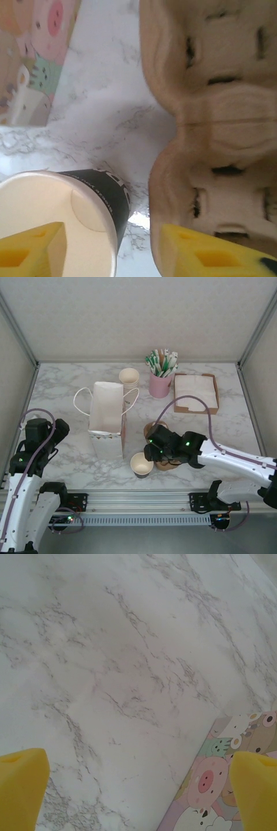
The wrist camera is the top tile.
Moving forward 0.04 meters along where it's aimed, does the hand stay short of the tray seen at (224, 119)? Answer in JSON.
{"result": true}
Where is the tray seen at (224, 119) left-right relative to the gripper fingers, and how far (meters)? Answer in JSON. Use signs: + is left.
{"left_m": -0.062}
